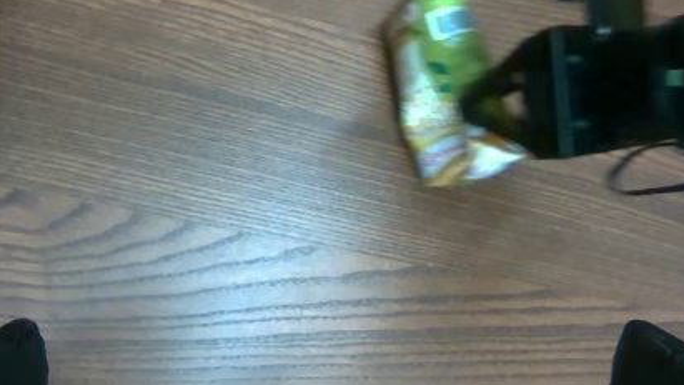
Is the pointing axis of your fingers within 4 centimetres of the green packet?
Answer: No.
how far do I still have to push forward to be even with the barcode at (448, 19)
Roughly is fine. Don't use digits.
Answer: Thirty centimetres.
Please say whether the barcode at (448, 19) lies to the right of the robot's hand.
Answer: Yes.
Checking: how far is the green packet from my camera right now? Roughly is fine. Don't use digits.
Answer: Thirty-six centimetres.
